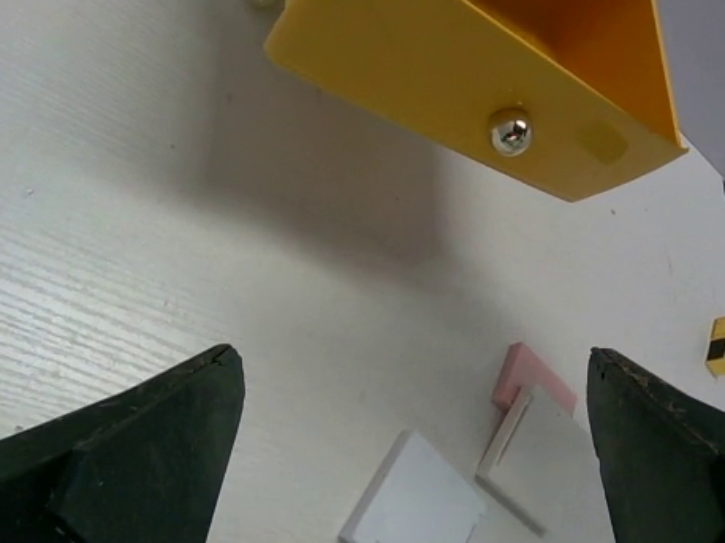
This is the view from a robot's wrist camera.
the round metal knob offset from gripper (L/R) - 4.1 cm to the right
the white square seen at column 417, row 515 distance from fingertips - 23.5 cm
lens-to-round metal knob distance - 29.6 cm
